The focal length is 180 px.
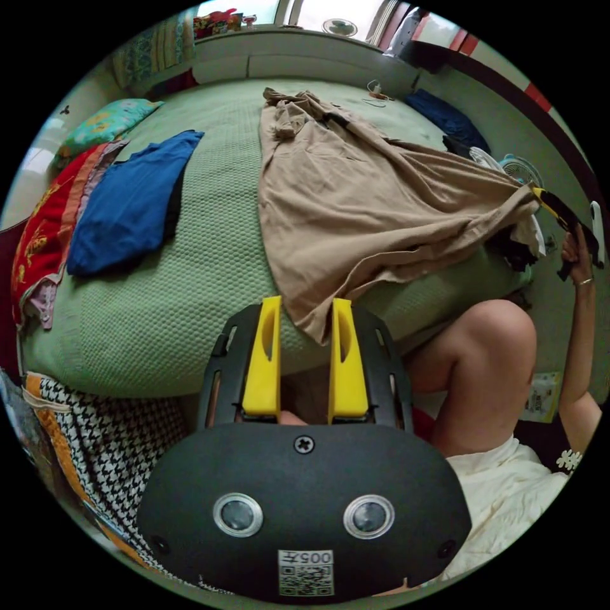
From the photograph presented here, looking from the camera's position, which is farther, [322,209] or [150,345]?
[322,209]

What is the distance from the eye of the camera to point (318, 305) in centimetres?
27.6

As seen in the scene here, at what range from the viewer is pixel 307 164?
1.020 ft

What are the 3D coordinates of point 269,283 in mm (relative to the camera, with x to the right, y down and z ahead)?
(-60, -39, 273)

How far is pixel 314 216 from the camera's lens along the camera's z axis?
28.7 centimetres

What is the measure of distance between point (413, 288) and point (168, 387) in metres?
0.50

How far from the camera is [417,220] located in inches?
12.61

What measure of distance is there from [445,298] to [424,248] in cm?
12.3

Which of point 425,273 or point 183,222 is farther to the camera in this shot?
point 425,273

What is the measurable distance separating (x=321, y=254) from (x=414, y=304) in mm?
202

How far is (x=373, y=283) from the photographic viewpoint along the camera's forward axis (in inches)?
11.21

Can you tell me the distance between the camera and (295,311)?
27.3 cm

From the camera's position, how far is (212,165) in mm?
277

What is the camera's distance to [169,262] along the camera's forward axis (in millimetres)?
246

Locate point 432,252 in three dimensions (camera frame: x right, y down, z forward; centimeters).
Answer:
(25.9, -11.6, 30.5)

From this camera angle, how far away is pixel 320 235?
28.4 centimetres

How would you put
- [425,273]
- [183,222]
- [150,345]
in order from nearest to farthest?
[150,345] < [183,222] < [425,273]

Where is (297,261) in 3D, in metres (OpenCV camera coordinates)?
(-0.015, -0.075, 0.276)

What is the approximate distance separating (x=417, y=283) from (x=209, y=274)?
0.37 meters

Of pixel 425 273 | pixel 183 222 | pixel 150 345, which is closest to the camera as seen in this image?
pixel 150 345

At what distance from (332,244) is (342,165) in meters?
0.23

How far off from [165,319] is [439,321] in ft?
1.87
